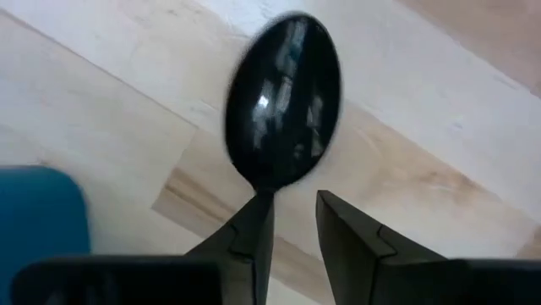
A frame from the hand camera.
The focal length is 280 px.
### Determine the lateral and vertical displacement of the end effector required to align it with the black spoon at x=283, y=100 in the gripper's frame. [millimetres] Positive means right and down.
(-6, -38)

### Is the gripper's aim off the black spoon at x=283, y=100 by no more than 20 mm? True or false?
False.

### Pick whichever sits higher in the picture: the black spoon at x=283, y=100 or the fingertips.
The black spoon at x=283, y=100.

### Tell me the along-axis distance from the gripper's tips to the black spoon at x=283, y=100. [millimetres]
7

